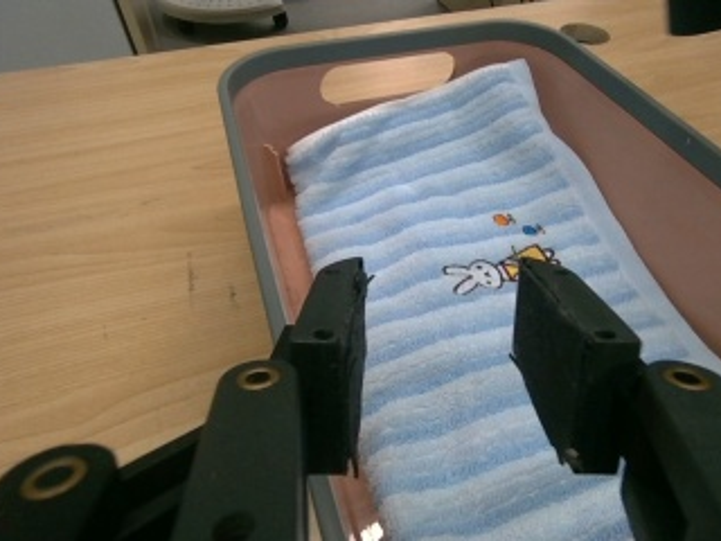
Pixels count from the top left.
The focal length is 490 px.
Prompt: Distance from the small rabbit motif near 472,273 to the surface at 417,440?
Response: 8.8 cm

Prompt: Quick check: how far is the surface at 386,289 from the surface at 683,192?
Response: 14.3 cm

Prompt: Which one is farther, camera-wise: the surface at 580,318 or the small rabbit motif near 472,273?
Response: the small rabbit motif near 472,273

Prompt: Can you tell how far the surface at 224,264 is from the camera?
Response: 27.7 cm

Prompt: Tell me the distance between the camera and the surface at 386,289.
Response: 23.7 cm

